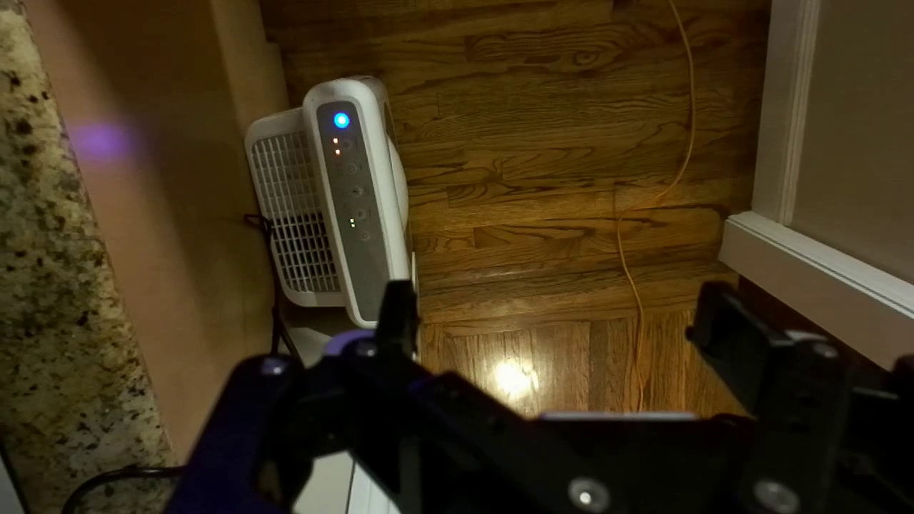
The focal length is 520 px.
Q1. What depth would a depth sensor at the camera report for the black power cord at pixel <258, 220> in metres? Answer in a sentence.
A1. The range from the camera to the black power cord at pixel <258, 220> is 0.905 m.

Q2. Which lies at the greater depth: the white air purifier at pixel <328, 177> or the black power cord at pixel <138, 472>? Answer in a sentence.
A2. For the white air purifier at pixel <328, 177> versus the black power cord at pixel <138, 472>, the deeper object is the white air purifier.

